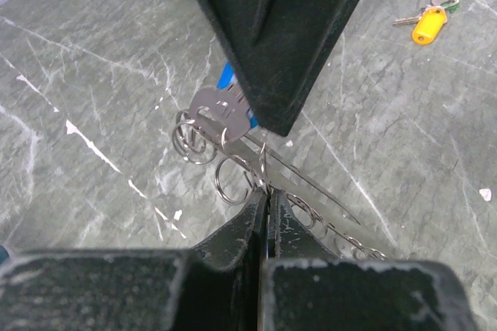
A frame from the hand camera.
<question>Is the small white scrap at (486, 192) leftward or rightward of the gripper?</question>
<answer>right</answer>
<question>Is the key at (226, 103) leftward or rightward of the gripper?</question>
<answer>left</answer>
<question>I want to know how far the key at (226, 103) is from the camera. Give it in cm.</question>
<answer>12.8</answer>
<question>if the hand moves 2.8 cm straight ahead, does it still fall short of the small white scrap at (486, 192)
Reply YES or NO.</question>
<answer>YES</answer>
